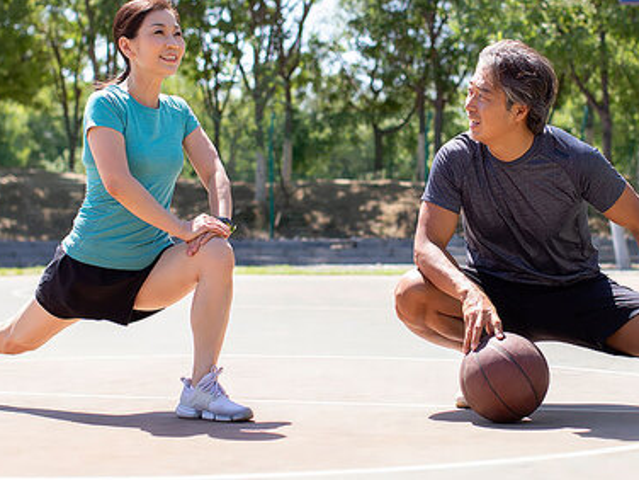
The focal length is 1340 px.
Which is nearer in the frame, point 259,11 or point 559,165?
point 559,165

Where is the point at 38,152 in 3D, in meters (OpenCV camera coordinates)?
(-11.38, -3.57, 55.27)

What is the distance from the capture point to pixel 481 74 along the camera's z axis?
5.48 m

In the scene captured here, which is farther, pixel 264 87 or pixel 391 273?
pixel 264 87

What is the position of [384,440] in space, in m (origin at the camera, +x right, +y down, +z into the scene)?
(0.25, 0.75, 5.05)

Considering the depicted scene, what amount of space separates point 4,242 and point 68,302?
19256 millimetres

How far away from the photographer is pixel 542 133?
5551 mm

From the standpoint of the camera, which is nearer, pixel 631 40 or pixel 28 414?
pixel 28 414

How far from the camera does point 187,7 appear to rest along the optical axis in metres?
30.3

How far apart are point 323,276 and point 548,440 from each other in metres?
13.7

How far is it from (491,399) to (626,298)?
79 cm

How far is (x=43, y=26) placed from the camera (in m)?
36.0

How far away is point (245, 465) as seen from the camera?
453 centimetres

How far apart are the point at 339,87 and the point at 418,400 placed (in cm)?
3094

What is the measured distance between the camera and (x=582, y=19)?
2527cm

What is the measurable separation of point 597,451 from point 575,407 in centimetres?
134

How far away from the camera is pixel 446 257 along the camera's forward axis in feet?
17.7

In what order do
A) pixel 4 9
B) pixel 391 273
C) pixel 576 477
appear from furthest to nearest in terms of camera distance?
pixel 4 9, pixel 391 273, pixel 576 477

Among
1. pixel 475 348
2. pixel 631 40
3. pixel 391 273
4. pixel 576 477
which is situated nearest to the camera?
pixel 576 477

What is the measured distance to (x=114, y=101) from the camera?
224 inches

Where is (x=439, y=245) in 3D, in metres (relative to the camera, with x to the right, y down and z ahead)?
(0.49, 0.02, 5.52)

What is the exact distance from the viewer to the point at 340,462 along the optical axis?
459 centimetres

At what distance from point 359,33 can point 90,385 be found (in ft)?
91.4
